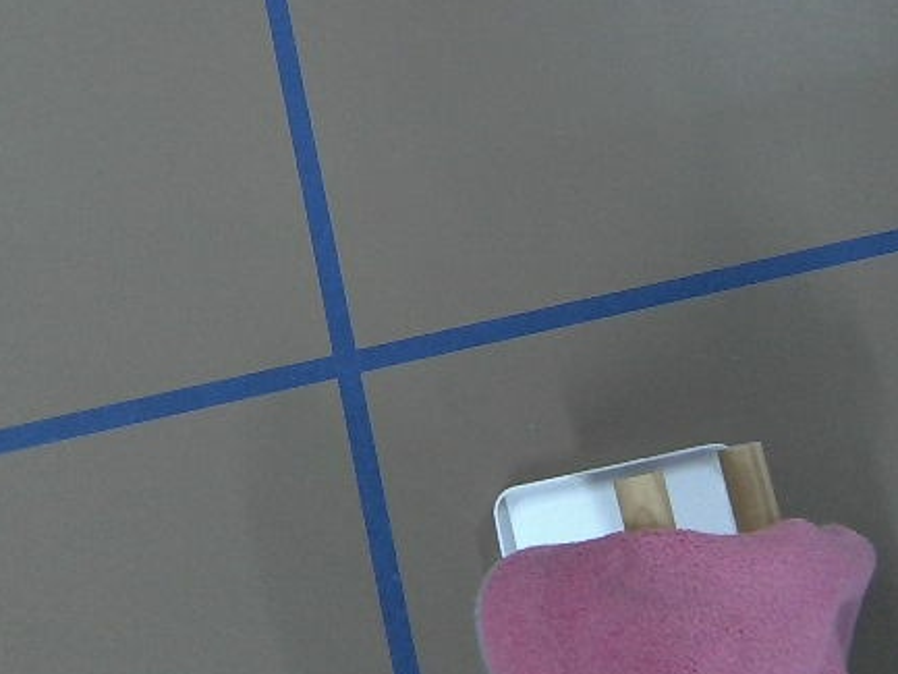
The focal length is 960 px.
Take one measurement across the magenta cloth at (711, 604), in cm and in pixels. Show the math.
True span ≈ 12.2 cm
Edge pixels: (480, 604), (859, 604)
Apparent span = 859 - 480 = 379 px
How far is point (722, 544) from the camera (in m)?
0.275
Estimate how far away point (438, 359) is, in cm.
42.2
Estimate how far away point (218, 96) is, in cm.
44.9
